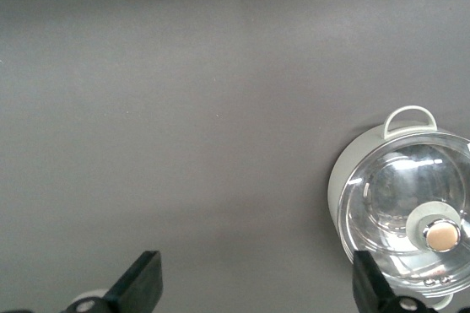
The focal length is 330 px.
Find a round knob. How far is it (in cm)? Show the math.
Location: (442, 235)
Edge pixels: (424, 236), (460, 236)
Apparent span = 460 - 424 = 36 px
Real span ≈ 4.1 cm
Distance = focal length × real span / apparent span = 330 × 4.1 / 36 = 37.6 cm
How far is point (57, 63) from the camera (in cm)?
57.8
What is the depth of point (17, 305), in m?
0.665
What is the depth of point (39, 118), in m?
0.598
